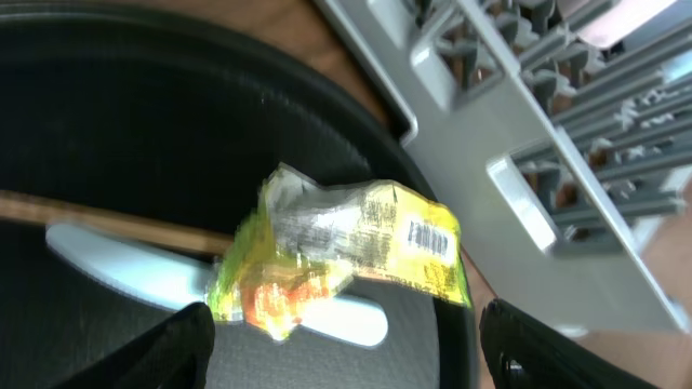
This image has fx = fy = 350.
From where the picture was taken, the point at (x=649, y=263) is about 30.7 centimetres away.
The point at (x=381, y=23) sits 18.3 centimetres from the camera.
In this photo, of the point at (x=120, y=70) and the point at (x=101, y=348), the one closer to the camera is the point at (x=101, y=348).
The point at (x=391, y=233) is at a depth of 17.9 centimetres.
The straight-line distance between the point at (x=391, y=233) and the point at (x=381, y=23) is 11.0 centimetres.
